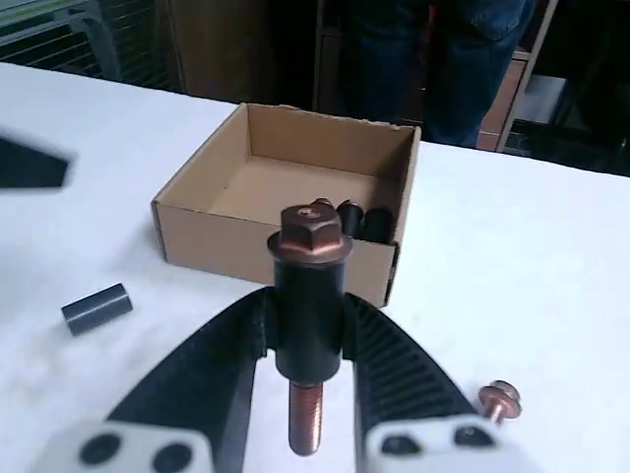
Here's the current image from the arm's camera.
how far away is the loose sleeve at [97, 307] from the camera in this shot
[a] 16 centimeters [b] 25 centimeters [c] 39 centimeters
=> b
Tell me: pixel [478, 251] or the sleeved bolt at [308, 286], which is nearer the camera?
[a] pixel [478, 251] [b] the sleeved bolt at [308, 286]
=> b
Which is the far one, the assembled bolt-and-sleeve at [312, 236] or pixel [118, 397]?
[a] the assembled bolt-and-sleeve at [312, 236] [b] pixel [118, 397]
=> b
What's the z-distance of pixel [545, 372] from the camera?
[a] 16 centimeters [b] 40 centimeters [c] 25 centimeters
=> c
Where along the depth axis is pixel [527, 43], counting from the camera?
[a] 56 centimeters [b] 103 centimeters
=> b
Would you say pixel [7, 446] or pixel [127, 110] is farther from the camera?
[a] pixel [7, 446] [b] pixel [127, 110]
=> b
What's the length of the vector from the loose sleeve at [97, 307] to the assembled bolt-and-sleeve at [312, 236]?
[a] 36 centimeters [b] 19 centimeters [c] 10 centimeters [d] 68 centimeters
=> b
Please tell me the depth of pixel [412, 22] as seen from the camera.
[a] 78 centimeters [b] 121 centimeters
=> a
